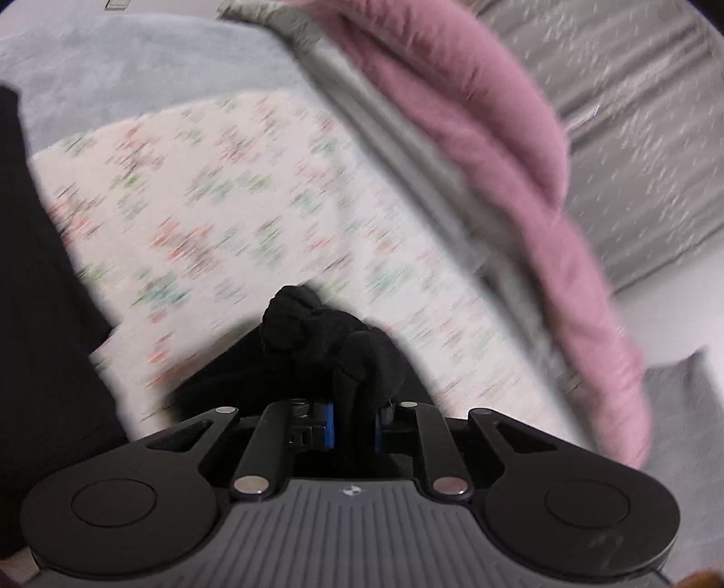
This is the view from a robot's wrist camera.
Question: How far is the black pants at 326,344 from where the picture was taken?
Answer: about 0.144 m

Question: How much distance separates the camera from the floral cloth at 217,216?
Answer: about 0.272 m

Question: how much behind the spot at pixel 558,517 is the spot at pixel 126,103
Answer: about 0.191 m

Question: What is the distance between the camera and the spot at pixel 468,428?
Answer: about 0.092 m

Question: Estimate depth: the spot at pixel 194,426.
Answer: about 0.082 m

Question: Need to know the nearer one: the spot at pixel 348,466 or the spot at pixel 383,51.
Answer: the spot at pixel 348,466

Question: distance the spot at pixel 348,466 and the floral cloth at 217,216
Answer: about 0.237 m

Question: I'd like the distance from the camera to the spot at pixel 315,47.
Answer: about 0.496 m

